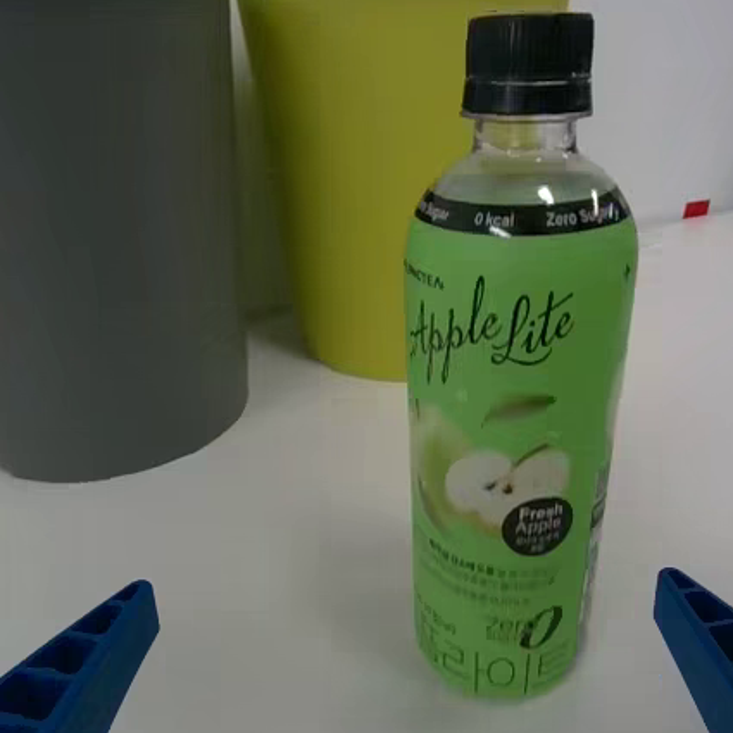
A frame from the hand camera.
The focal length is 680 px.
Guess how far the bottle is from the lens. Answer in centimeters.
16.7
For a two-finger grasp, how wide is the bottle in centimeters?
5.8
